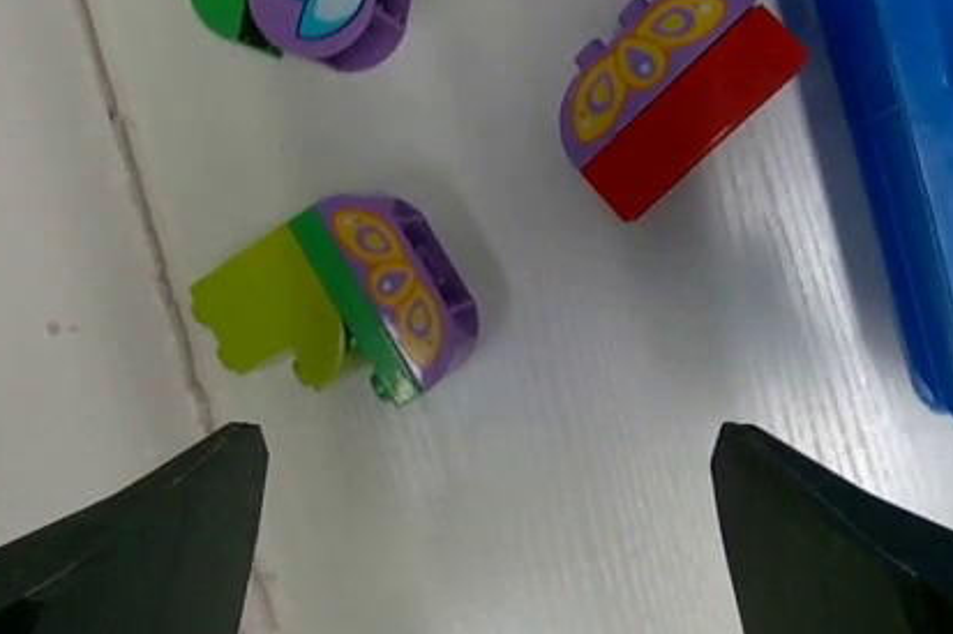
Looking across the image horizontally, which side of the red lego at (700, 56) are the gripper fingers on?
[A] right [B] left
B
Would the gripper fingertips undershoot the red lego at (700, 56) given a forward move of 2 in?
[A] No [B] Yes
B
